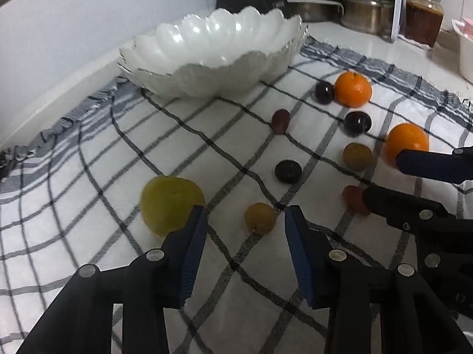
(1) Reading the image from its right edge, does the small yellow-brown fruit at (259, 218) come later than the yellow-green pear?
Solution: No.
(2) Tallying items from right to left across the image, does the small yellow-brown fruit at (259, 218) get tallied before the yellow-green pear?
Solution: Yes.
(3) With a depth crop keeping only points closer than some threshold, which of the sauce jar or the yellow-green pear could be kept while the other is removed?
Solution: The yellow-green pear.
(4) If the checked cloth at (94, 181) had to be moved to sit on the centre marker, should it go right or left?
Solution: Right.
(5) After turning this image 90 degrees to the left, is the sauce jar in the bottom or top half?
Solution: Top.
(6) In OpenGL-style texture coordinates with v = 0 at the bottom of the image, which has the greater v, the sauce jar or the small yellow-brown fruit at (259, 218)?
Solution: The sauce jar.
